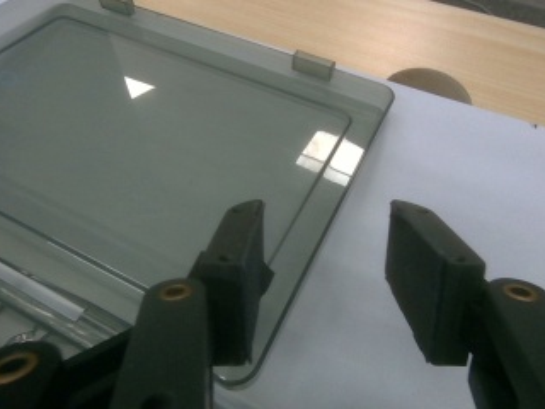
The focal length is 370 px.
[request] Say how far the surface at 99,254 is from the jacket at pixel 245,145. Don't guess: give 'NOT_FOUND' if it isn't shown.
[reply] NOT_FOUND
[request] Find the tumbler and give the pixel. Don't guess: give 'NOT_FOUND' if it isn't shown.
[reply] NOT_FOUND
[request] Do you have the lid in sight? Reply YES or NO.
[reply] YES
